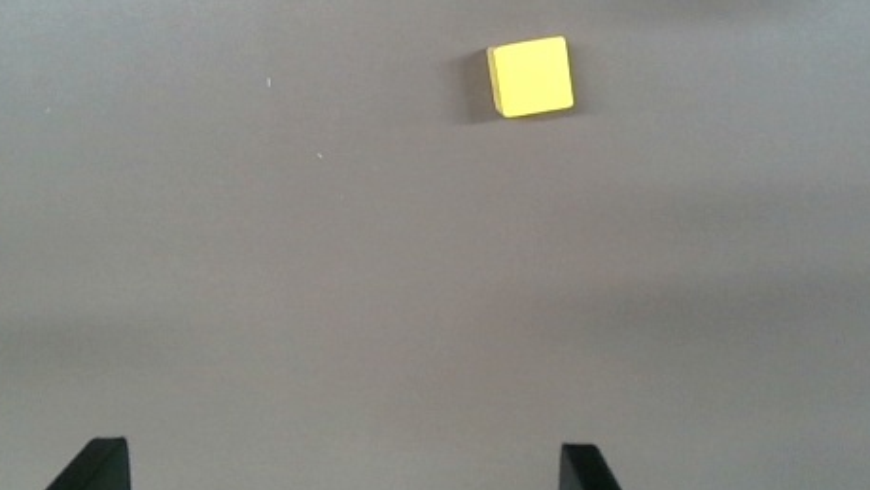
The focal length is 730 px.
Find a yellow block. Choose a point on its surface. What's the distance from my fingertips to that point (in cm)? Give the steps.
Where the fingertips would meet: pixel (351, 462), depth ≈ 16.4 cm
Yellow block: pixel (532, 74), depth ≈ 50.5 cm
Ahead = object depth − fingertip depth = 50.5 − 16.4 = 34.1 cm
Right of the fingertips ≈ 10.2 cm
Down from the fingertips ≈ -14.3 cm
Distance = √(ahead² + right² + down²) = √(34.1² + 10.2² + (-14.3)²) = 38.4 cm
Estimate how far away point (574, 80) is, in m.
0.56
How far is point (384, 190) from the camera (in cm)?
57.3
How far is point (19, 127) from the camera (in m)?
0.57
